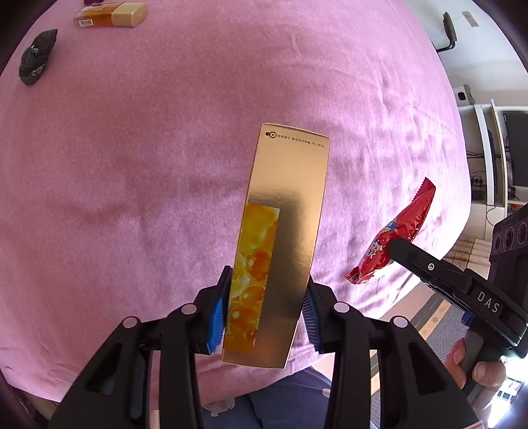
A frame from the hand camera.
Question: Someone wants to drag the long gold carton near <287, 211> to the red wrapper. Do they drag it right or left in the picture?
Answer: right

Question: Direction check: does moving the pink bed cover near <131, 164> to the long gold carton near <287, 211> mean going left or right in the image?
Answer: right

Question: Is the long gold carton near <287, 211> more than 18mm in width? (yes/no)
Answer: yes

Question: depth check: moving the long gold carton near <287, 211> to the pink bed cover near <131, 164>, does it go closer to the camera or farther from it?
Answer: farther

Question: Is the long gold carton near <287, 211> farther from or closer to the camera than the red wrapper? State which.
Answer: closer

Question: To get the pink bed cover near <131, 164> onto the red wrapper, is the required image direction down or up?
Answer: down

